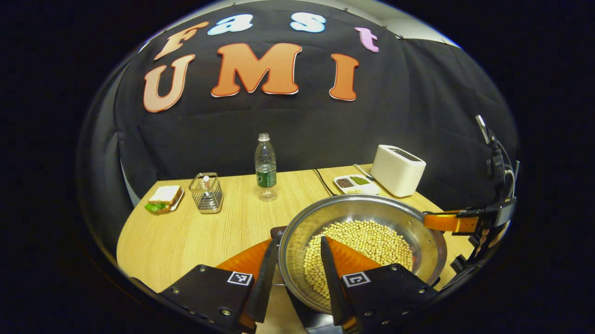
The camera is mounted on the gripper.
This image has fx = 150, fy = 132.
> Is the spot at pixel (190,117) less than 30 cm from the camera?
No
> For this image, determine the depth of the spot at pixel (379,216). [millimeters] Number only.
210
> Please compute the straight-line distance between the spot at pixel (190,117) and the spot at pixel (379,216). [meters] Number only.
0.775
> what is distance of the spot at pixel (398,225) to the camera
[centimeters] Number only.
18.7
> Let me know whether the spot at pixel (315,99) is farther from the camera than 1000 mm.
No
